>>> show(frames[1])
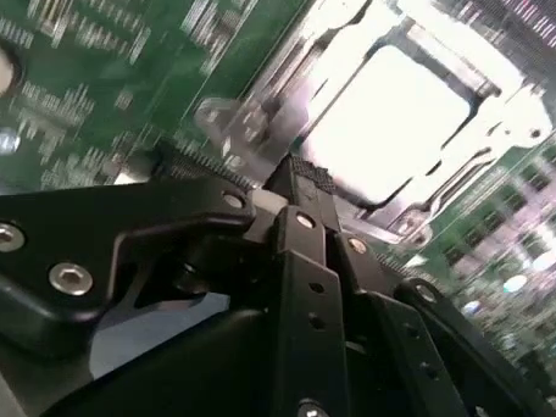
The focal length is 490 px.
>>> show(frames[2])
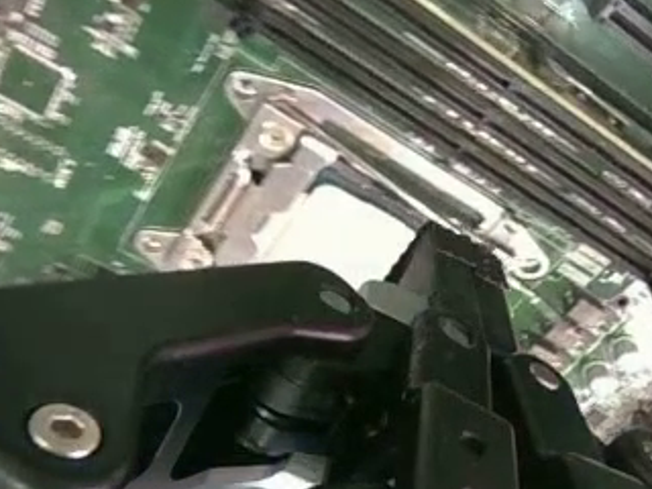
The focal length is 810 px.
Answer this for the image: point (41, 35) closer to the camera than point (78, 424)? Nope
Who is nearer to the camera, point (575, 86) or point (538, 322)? Point (575, 86)
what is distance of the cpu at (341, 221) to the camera Approximately 8.7 in
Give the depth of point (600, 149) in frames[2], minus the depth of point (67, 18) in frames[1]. 2.8 in
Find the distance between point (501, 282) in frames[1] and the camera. Approximately 8.1 in
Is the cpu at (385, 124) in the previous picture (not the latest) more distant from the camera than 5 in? Yep
